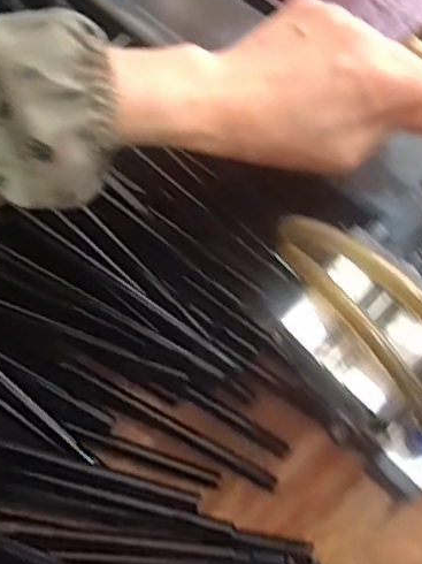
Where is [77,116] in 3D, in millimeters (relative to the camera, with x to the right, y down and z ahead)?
(-53, -66, 259)

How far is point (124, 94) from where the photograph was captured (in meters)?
0.273

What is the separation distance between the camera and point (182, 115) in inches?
10.93

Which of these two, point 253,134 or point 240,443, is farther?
point 240,443

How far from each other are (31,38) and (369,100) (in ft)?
0.480

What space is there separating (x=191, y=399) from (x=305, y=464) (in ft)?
0.258

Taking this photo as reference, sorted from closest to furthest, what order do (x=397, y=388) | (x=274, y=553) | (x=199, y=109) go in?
(x=397, y=388) → (x=199, y=109) → (x=274, y=553)

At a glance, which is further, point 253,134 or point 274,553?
point 274,553

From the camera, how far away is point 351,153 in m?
0.298

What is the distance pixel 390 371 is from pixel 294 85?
0.426 feet

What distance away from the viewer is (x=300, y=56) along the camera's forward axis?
0.282m

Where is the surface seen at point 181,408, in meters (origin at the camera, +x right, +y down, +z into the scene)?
(-0.017, 0.076, 0.412)

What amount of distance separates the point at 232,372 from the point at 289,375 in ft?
0.116

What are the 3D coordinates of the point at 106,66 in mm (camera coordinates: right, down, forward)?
(-44, -91, 271)

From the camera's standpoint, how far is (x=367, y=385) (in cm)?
24.4

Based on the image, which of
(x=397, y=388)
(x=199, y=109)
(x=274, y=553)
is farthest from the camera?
(x=274, y=553)

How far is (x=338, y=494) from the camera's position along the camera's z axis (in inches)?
15.08

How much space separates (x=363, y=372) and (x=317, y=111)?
11.7cm

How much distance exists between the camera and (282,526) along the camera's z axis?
378 mm

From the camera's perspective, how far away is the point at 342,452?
15.40 inches

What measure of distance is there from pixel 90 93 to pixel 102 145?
23mm

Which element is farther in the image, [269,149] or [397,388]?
[269,149]

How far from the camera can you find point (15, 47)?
0.246 metres
